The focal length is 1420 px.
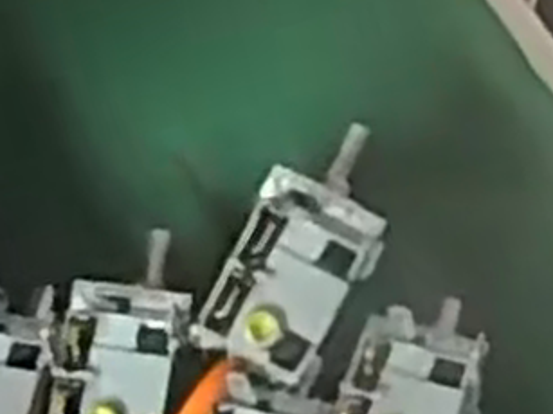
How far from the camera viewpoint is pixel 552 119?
35.6 centimetres

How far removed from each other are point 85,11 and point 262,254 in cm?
11.5

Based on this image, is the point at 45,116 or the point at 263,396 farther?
the point at 45,116

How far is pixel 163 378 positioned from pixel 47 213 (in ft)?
0.260

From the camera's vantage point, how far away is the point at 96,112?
0.356 meters

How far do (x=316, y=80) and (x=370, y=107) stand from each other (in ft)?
0.051

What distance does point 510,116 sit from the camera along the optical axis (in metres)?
0.356

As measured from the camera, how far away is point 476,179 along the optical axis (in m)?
0.350

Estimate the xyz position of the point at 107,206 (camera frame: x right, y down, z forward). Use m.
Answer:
(-0.042, 0.000, 0.348)

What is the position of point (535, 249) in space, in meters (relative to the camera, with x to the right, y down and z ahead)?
(0.062, 0.010, 0.344)

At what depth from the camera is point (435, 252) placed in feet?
1.126

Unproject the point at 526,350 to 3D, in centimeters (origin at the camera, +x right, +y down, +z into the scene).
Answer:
(5.8, 3.4, 33.4)

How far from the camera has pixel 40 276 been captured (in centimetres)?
33.9

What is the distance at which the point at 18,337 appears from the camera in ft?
0.949

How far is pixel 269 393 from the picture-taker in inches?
11.25

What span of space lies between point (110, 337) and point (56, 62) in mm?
100

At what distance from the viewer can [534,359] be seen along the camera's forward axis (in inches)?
13.15

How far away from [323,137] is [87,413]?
107mm

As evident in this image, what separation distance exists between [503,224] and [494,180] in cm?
1.1

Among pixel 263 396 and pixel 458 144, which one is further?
pixel 458 144
